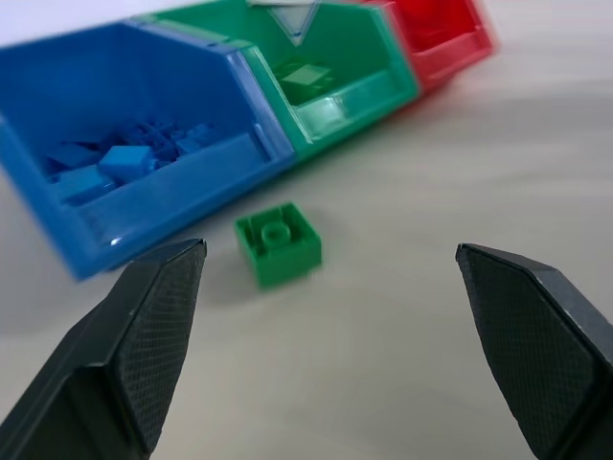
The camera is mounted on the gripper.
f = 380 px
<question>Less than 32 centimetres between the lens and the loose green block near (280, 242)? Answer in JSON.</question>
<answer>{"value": true}</answer>
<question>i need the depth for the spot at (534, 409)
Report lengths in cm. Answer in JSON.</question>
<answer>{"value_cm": 7.0}</answer>
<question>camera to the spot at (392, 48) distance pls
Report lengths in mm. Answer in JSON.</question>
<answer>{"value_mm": 278}</answer>
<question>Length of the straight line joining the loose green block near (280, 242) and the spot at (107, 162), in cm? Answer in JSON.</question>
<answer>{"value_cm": 10.1}</answer>
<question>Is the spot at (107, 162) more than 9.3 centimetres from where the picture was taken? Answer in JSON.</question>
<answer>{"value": true}</answer>
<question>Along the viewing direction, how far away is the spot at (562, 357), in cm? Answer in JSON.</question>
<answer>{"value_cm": 6.4}</answer>
